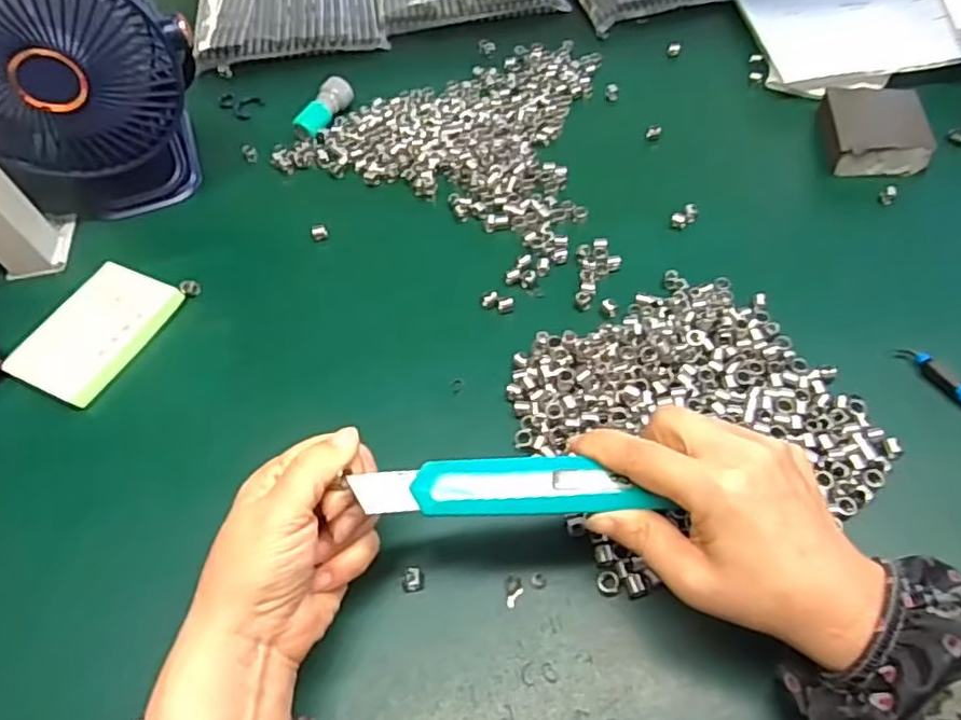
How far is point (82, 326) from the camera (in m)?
0.427
